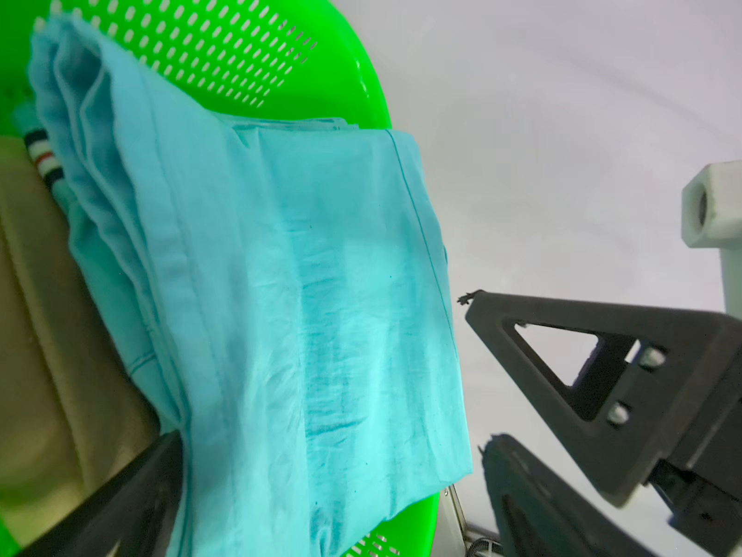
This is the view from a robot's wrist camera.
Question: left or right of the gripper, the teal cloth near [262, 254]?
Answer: Left.

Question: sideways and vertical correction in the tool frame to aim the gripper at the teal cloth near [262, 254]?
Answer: Left by 3.7 centimeters, up by 3.1 centimeters.

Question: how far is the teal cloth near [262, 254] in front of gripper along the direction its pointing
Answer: 7.0 centimeters.

